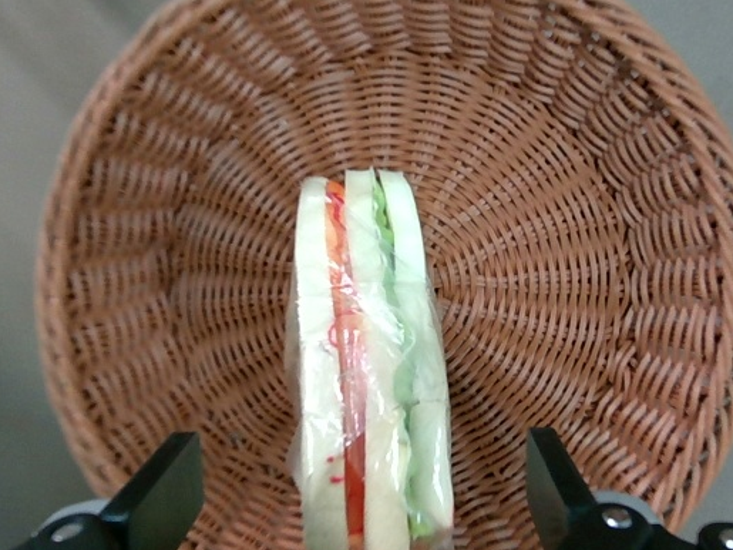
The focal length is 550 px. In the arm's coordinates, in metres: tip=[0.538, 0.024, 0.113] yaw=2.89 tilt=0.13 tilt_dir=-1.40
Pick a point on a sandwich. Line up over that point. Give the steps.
Sandwich: pixel (366, 376)
Where the gripper would land: (364, 398)
Offset right in the picture ≈ 0.000 m
Offset up in the picture ≈ 0.006 m
Picture right, in the arm's axes = (cos(yaw), sin(yaw)) = (cos(2.89), sin(2.89)) = (-0.969, 0.249)
Picture up, in the arm's axes = (-sin(yaw), cos(yaw)) = (-0.249, -0.969)
Move = offset right · picture right + offset up · picture up = 0.000 · (-0.969, 0.249) + 0.006 · (-0.249, -0.969) = (-0.001, -0.006) m
Goal = tip + move = (0.538, 0.024) + (-0.001, -0.006) = (0.537, 0.018) m
Distance to move = √((-0.001)² + (-0.006)²) = 0.006 m
Lined up before the move (within 0.02 m)? 0.006 < 0.02, so yes
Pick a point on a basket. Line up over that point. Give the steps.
Basket: pixel (625, 126)
Where the gripper would land: (364, 398)
Offset right in the picture ≈ 0.105 m
Offset up in the picture ≈ 0.093 m
Picture right, in the arm's axes = (cos(yaw), sin(yaw)) = (cos(2.89), sin(2.89)) = (-0.969, 0.249)
Picture up, in the arm's axes = (-sin(yaw), cos(yaw)) = (-0.249, -0.969)
Move = offset right · picture right + offset up · picture up = 0.105 · (-0.969, 0.249) + 0.093 · (-0.249, -0.969) = (-0.125, -0.064) m
Goal = tip + move = (0.538, 0.024) + (-0.125, -0.064) = (0.413, -0.040) m
Distance to move = √((-0.125)² + (-0.064)²) = 0.140 m
Lined up before the move (within 0.02 m)? 0.140 ≥ 0.02, so no
